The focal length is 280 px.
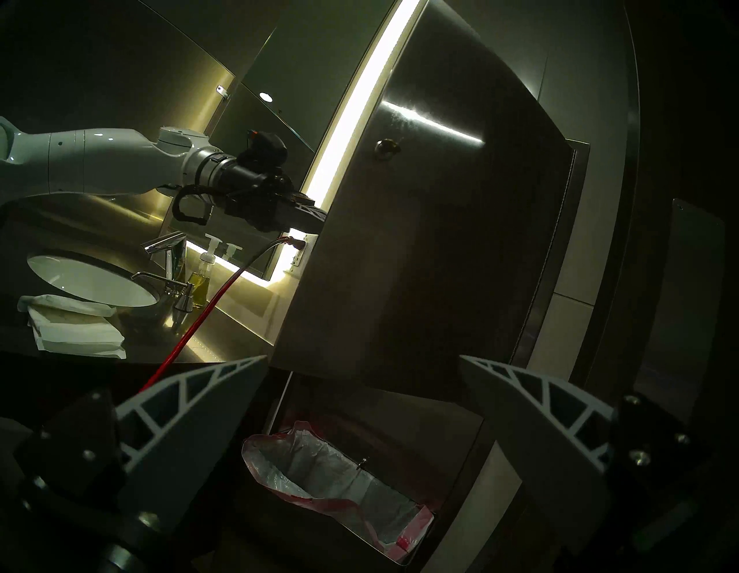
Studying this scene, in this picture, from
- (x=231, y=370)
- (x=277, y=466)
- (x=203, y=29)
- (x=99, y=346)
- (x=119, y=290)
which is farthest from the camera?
(x=203, y=29)

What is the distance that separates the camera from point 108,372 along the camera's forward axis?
0.311 metres

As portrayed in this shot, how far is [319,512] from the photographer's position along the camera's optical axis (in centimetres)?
43.6

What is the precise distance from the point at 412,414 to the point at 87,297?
721 millimetres

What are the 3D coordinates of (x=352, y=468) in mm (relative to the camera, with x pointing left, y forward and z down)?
(27, 611, 424)

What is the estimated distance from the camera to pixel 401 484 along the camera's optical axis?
554mm

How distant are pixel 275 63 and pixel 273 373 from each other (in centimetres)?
107.3

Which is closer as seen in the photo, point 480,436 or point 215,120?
point 480,436

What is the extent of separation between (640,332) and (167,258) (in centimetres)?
97.7

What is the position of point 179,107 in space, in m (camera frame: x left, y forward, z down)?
(0.776, 1.022, -0.743)

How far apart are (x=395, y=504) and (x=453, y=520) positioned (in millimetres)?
143

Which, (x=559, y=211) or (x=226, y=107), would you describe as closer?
(x=559, y=211)

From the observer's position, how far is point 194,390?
0.236 ft

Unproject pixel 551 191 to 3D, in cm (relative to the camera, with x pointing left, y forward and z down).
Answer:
(-32.7, 45.6, -16.2)

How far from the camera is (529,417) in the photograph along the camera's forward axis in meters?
0.069

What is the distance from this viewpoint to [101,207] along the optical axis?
0.965 meters

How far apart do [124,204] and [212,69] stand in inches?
27.47

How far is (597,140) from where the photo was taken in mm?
463

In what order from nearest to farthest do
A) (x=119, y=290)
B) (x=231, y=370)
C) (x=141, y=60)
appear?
(x=231, y=370) → (x=119, y=290) → (x=141, y=60)

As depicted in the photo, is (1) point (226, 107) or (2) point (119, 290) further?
(1) point (226, 107)

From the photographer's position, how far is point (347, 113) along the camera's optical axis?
2.465ft

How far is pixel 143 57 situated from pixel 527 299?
152.4 cm

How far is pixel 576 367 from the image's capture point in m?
0.259
